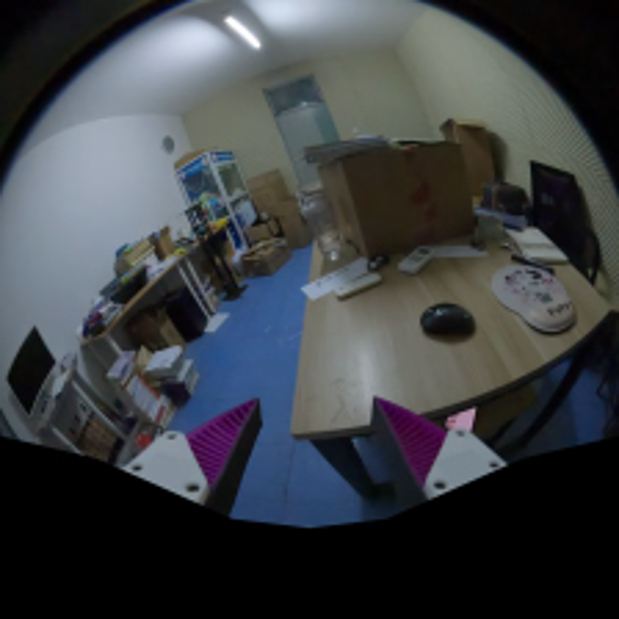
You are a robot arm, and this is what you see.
Roughly how far is the spot at (169, 153) from the spot at (366, 382) in the actual scene? Round it. Answer in a sentence. The Euclidean distance from the spot at (169, 153) to the spot at (366, 382) measures 13ft.
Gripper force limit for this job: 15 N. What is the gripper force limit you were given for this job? 15 N
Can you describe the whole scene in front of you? I see a cluttered room with a blue floor and pale walls, lit by a ceiling light. On the right is a wooden desk with a large cardboard box, a black mouse, a mouse pad and a dark monitor. On the left are a crowded table, stacks of items on the floor and another dark screen, with more boxes toward the back.
depth from camera for the spot at (230, 241)
Round it. Answer in a sentence. The image puts the spot at (230, 241) at a depth of 10ft.
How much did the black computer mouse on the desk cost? I can't tell its price from a photo.
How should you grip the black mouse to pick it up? Gently, by its opposite sides.
How far into the scene is the spot at (131, 435), counting from the camera? Round it. Tell me briefly. The spot at (131, 435) appears at a camera distance of 4ft.
